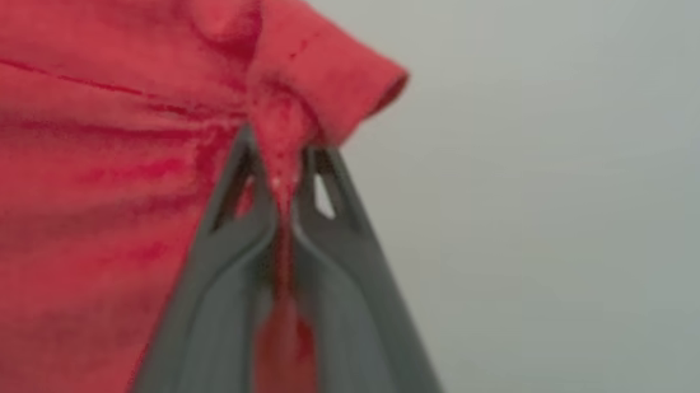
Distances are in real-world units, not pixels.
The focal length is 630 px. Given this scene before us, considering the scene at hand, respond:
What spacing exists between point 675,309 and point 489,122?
0.180 meters

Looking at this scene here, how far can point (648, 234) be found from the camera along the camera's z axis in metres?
0.385

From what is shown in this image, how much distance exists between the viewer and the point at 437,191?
0.366 metres

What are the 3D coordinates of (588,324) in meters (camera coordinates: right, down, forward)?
(0.148, 0.079, 0.425)

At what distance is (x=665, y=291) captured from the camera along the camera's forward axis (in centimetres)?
40.9

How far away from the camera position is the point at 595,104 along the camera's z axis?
339 millimetres

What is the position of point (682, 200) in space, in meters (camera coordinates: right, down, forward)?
(0.184, 0.001, 0.370)

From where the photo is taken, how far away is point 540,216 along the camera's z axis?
37.7 cm

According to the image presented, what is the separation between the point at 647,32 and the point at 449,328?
0.708 feet

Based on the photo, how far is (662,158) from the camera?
356 millimetres

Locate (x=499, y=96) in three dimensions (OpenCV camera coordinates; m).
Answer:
(0.078, -0.054, 0.335)

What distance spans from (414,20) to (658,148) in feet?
0.496

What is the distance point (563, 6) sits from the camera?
31.2cm

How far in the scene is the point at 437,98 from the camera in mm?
336

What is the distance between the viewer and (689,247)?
0.390m
